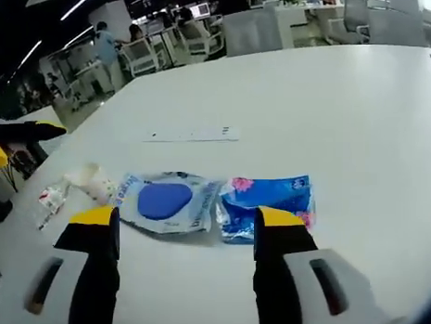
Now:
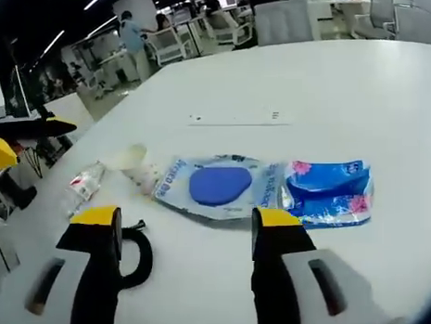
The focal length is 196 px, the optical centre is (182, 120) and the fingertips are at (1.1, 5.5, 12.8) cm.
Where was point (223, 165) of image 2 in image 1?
[169, 182]
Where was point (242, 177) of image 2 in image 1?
[183, 193]
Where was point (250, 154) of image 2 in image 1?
[194, 171]
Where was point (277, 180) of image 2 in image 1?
[211, 198]
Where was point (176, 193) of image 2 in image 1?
[126, 207]
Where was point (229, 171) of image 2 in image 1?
[172, 187]
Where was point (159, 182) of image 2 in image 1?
[113, 197]
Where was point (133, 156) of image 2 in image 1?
[87, 173]
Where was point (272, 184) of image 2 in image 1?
[207, 201]
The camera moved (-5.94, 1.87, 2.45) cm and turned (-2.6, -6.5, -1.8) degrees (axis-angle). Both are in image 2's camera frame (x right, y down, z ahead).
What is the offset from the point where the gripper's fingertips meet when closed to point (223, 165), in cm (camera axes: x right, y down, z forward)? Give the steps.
Match in image 1: (169, 182)
Lens distortion: too large to triangulate
Depth by eye ≈ 32.9 cm
Right of the camera ≈ 7.1 cm
Down from the camera ≈ 7.8 cm
From the fingertips = (right, down, depth) − fingertips = (7.1, 7.8, 32.9) − (1.1, 5.5, 12.8) = (6.0, 2.3, 20.1) cm
Between the fingers? no
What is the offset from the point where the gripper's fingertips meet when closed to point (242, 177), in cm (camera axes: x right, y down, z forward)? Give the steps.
Match in image 1: (183, 193)
Lens distortion: too large to triangulate
Depth by eye ≈ 28.0 cm
Right of the camera ≈ 9.1 cm
Down from the camera ≈ 8.7 cm
From the fingertips = (right, down, depth) − fingertips = (9.1, 8.7, 28.0) − (1.1, 5.5, 12.8) = (8.0, 3.2, 15.2) cm
Between the fingers? no
